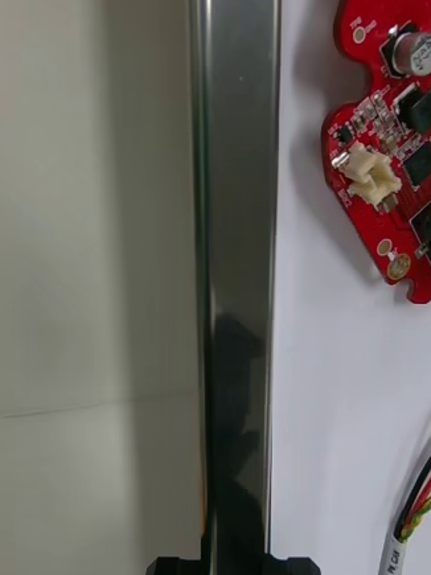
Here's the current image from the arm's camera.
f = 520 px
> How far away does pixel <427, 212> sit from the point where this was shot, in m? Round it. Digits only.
0.12
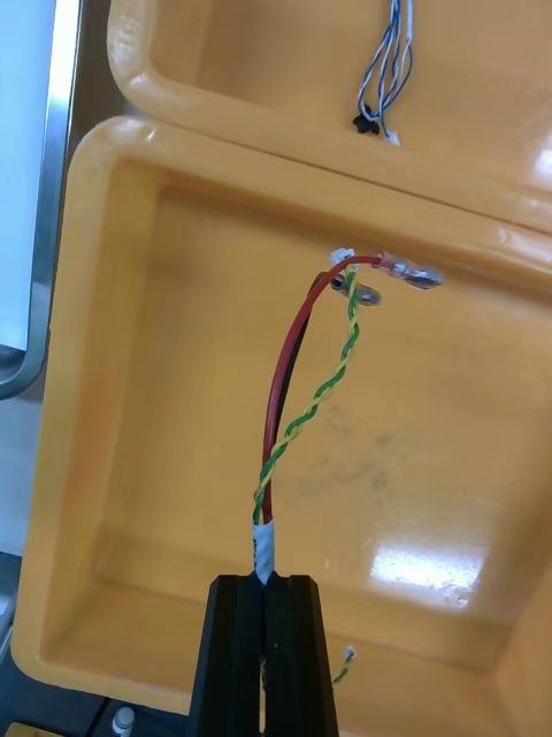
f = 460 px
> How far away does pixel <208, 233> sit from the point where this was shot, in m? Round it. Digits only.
0.25
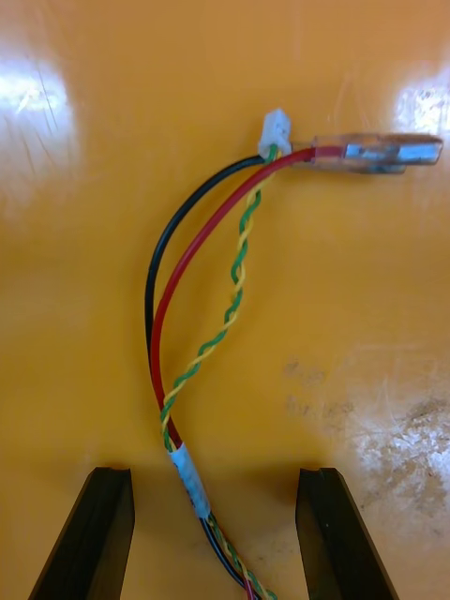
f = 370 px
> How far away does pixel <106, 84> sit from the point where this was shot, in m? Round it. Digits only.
0.07
